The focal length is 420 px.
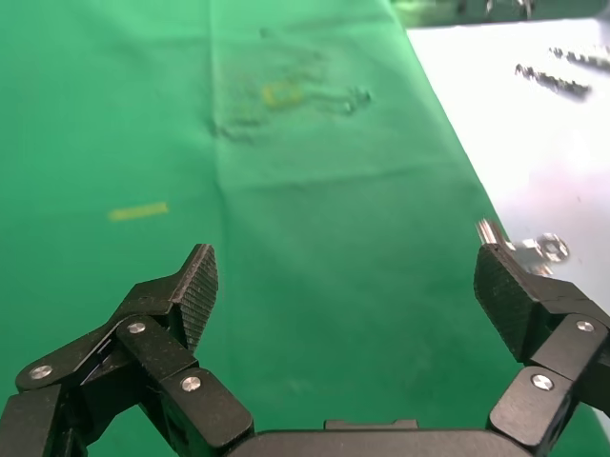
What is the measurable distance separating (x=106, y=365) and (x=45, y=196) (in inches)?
14.20

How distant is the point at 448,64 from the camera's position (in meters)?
0.631

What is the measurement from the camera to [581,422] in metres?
0.274

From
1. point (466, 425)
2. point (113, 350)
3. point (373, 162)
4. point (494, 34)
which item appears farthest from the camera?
point (494, 34)

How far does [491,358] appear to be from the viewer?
0.980 feet

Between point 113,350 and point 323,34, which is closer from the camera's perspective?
point 113,350

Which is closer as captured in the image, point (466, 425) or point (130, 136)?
point (466, 425)

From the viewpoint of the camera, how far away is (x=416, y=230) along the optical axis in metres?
0.362

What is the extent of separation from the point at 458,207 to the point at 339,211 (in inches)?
4.31

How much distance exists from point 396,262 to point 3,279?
1.056ft

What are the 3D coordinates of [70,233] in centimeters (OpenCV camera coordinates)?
(-20.4, 0.5, 37.0)

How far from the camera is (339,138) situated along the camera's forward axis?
426mm

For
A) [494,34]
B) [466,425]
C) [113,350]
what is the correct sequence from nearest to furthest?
[113,350] → [466,425] → [494,34]

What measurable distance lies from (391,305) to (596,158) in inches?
15.09

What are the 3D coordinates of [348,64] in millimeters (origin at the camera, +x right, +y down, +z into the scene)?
(52, -196, 494)

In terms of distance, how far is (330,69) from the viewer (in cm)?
48.8

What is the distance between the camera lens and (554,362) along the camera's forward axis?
83 mm

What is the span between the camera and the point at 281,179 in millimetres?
398

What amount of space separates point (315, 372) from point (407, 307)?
0.088 metres

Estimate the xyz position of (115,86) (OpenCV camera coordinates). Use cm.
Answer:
(-21.4, -16.2, 48.1)

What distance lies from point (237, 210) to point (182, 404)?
0.308 m

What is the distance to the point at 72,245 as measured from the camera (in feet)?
1.192

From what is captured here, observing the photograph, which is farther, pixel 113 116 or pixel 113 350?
pixel 113 116
